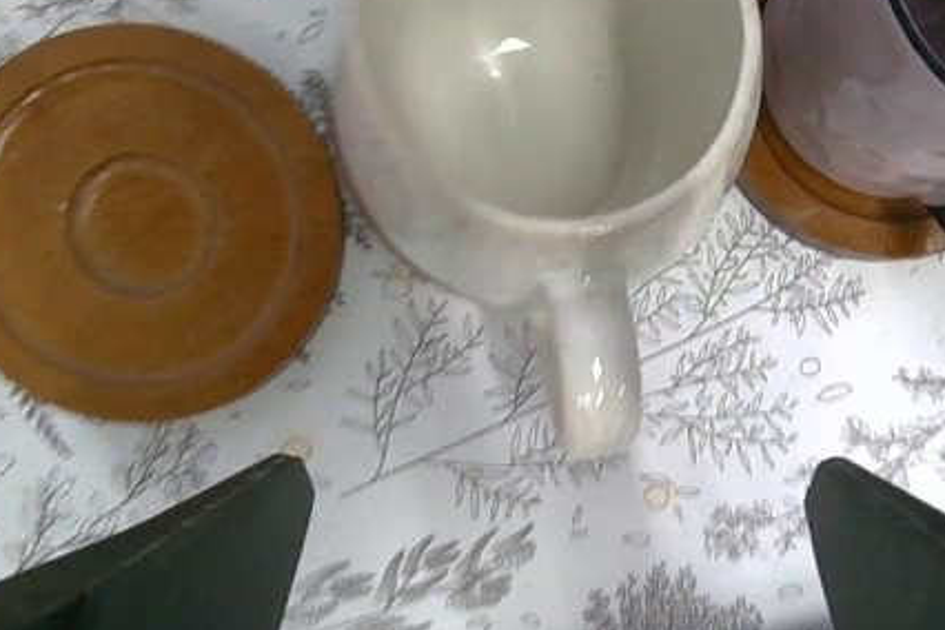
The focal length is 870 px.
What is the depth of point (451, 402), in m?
0.25
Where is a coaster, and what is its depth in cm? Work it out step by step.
Location: (136, 196)
Endpoints: (134, 25), (134, 418)
Apparent size = 418 − 25 = 393 px
Physical size ≈ 10.7 cm
Depth = focal length × physical size / apparent size = 870 × 10.7 / 393 = 23.7 cm
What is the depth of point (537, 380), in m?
0.26
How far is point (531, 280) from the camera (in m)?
0.18
